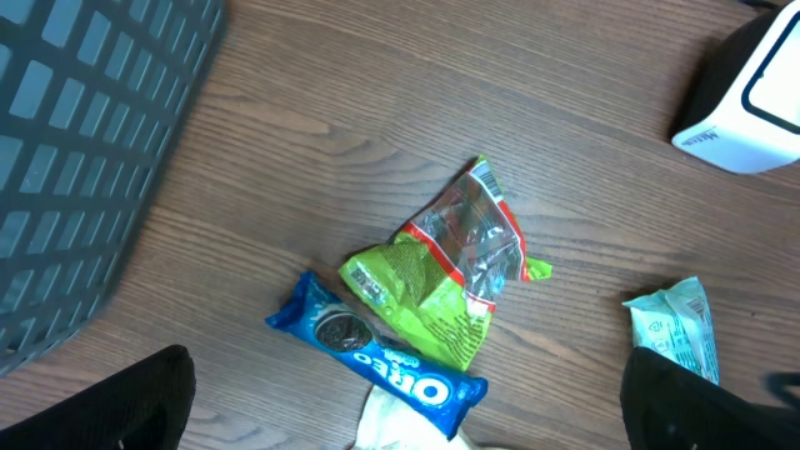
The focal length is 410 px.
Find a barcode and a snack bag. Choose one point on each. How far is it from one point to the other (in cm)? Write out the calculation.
Barcode: at (481, 173), depth ≈ 35.7 cm
Snack bag: at (429, 279), depth ≈ 34.6 cm
Offset across the image ≈ 10.3 cm
Depth offset = 35.7 - 34.6 = 1.1 cm
Straight-line distance = sqrt(offset across the image^2 + depth offset^2) = sqrt(10.3^2 + 1.1^2) = 10.4 cm
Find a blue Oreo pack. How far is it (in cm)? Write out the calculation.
Pixel: (438, 389)
Opposite edges: (291, 298), (468, 410)
Apparent size = sqrt((468 - 291)^2 + (410 - 298)^2) = 209 px
Real size ≈ 18.1 cm
Depth = focal length * real size / apparent size = 410 * 18.1 / 209 = 35.5 cm
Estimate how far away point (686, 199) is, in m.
0.40
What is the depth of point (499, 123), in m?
0.39
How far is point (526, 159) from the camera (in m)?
0.39
